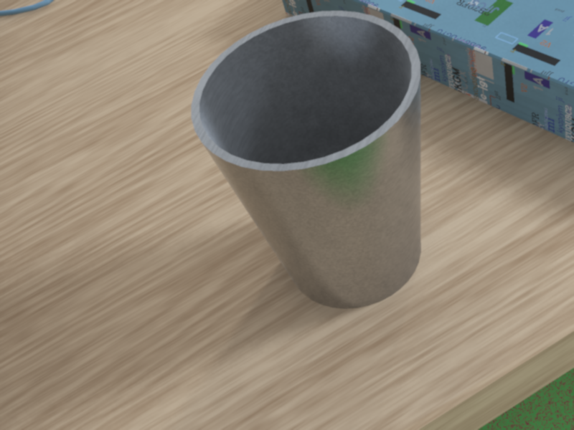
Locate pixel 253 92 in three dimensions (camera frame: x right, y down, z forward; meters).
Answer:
(-0.013, -0.047, 0.331)

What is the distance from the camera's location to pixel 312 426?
318 mm

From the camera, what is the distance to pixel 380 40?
312 mm

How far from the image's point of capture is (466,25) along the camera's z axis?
39.3 cm

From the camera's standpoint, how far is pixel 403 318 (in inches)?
13.31

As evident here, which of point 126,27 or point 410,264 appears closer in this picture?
point 410,264

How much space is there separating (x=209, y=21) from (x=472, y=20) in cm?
16.7

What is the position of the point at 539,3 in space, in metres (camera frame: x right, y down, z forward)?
(0.112, -0.095, 0.390)

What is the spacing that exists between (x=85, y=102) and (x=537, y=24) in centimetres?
24.1

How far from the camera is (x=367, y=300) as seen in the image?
0.343 meters

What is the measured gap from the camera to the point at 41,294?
39.3 centimetres

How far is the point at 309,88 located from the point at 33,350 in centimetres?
16.2

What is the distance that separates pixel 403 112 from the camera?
0.276m

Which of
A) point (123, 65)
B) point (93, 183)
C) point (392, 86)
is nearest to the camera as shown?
point (392, 86)

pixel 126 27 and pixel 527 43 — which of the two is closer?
pixel 527 43

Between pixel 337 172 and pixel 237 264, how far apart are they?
114mm

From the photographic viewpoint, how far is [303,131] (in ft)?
1.154

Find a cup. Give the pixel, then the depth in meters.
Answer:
(313, 113), 0.348 meters
